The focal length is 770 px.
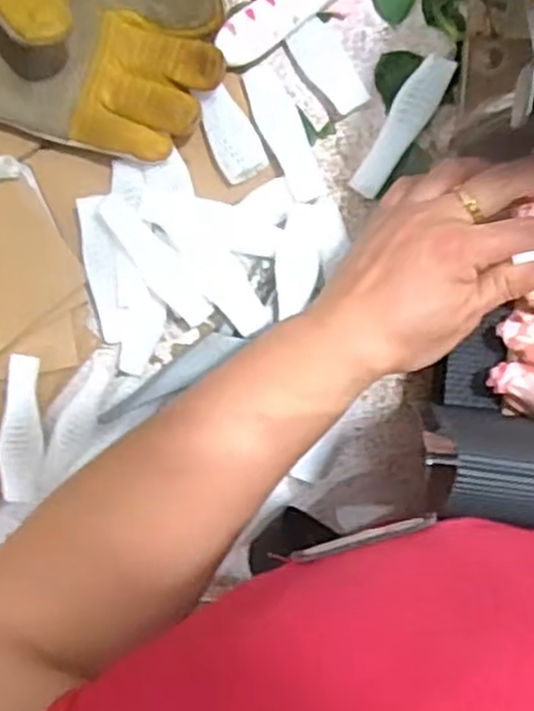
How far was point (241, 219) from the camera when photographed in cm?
46.0

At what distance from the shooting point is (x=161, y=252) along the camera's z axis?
0.451 metres

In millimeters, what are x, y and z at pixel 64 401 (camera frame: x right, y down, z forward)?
(-130, 29, 489)

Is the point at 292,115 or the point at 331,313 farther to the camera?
the point at 292,115

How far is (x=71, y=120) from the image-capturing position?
1.504 ft

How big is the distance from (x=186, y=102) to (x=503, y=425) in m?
0.249

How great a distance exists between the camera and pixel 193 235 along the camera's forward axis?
455mm

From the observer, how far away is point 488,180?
375 millimetres

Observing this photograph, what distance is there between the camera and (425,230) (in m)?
0.373

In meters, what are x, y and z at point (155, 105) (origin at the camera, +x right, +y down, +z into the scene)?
(-0.064, -0.144, 0.443)

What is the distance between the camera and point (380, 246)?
38.5 cm

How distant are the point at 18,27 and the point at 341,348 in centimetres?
24.0

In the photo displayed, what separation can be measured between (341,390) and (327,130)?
0.187m

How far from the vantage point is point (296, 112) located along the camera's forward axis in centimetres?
46.7

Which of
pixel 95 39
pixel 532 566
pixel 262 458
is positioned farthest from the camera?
pixel 95 39

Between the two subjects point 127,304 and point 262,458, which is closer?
point 262,458

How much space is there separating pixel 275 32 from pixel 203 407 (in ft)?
0.783

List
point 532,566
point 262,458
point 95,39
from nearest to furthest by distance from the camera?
1. point 532,566
2. point 262,458
3. point 95,39

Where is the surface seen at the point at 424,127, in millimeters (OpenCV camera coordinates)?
(92, -133, 458)

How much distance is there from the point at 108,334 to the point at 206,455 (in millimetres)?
173

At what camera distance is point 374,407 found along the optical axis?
0.485 meters

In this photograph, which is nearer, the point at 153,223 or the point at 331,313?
the point at 331,313

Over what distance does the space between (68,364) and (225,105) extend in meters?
0.188
